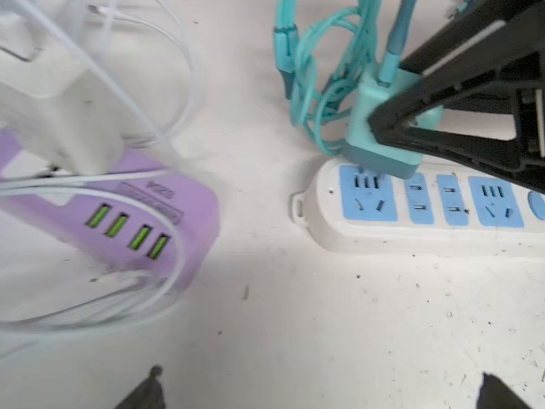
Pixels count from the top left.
Okay, the point at [435, 149] versus the point at [167, 48]: which one's closer to the camera?

point at [435, 149]

how far is it the point at [167, 48] to the point at [190, 78]
I need it in m. Leave out the unit.

0.030

Am I right that the point at [213, 157] is closer to the camera than the point at [96, 76], or not? (Y/N)

N

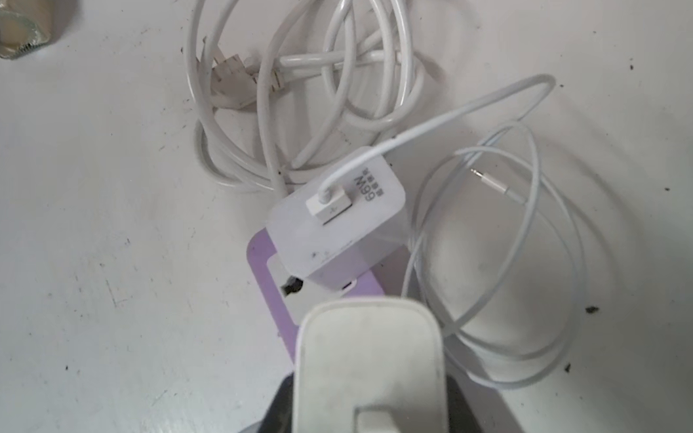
how far is it the point at [125, 341] to the point at [154, 432]
I need it in m. Leave out the unit.

0.047

Am I right that the point at [358, 254] is closer to the camera than the point at [154, 432], or not? (Y/N)

Y

